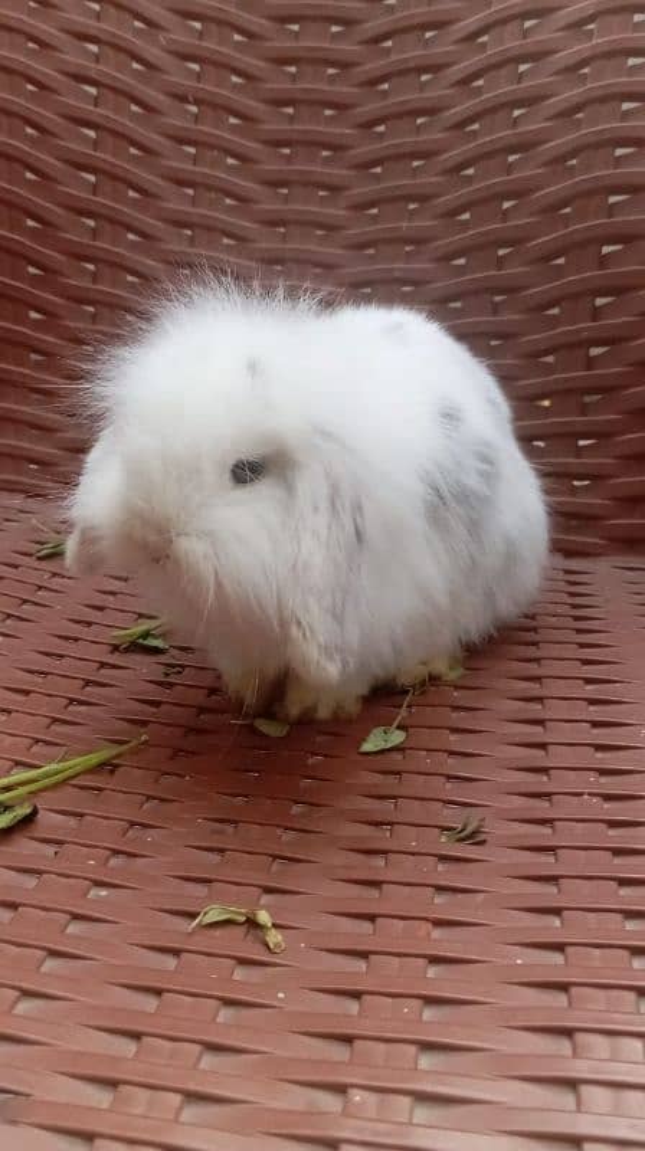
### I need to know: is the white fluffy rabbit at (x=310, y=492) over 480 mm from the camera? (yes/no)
Yes

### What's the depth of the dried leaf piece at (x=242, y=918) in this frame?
About 678 mm

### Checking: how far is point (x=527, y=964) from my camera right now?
About 643 mm

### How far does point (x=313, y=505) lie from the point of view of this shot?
About 714 mm

